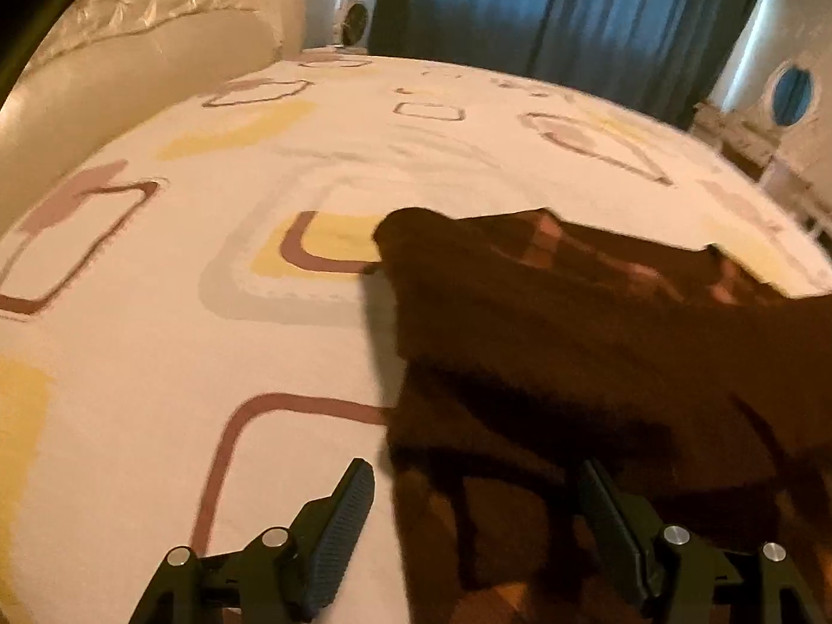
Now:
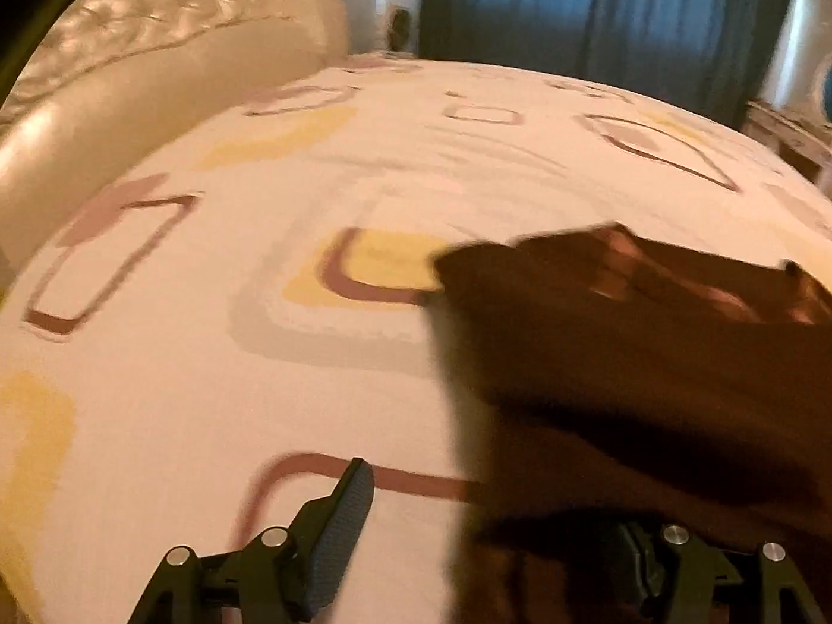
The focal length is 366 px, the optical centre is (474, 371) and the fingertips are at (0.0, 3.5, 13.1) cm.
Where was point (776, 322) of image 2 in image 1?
[692, 297]
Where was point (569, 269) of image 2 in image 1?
[502, 246]
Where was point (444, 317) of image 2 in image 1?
[386, 282]
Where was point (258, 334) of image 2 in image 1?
[227, 300]
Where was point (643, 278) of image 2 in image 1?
[567, 255]
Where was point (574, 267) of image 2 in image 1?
[502, 243]
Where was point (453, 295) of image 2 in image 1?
[392, 262]
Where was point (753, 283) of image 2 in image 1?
[674, 263]
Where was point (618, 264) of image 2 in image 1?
[544, 242]
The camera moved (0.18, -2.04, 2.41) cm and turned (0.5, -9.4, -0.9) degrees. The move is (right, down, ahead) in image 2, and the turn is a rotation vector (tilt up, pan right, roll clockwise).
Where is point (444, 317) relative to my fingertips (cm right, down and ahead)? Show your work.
In image 1: (386, 282)
Lens distortion: too large to triangulate
Depth ≈ 17.3 cm
Right of the camera = (x − centre x) × depth ÷ focal length = (444 − 474) × 17.3 ÷ 366 = -1.4 cm
Down from the camera = (y − centre y) × depth ÷ focal length = (317 − 371) × 17.3 ÷ 366 = -2.6 cm
From the fingertips = (right, down, depth) − fingertips = (-1.4, -2.6, 17.3) − (0.0, 3.5, 13.1) = (-1.4, -6.1, 4.2) cm
Between the fingers? no
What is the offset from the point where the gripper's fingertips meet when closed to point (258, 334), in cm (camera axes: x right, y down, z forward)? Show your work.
In image 1: (227, 300)
Lens distortion: too large to triangulate
Depth ≈ 16.0 cm
Right of the camera ≈ -10.9 cm
Down from the camera ≈ -1.9 cm
From the fingertips = (right, down, depth) − fingertips = (-10.9, -1.9, 16.0) − (0.0, 3.5, 13.1) = (-10.9, -5.4, 2.9) cm
Between the fingers? no
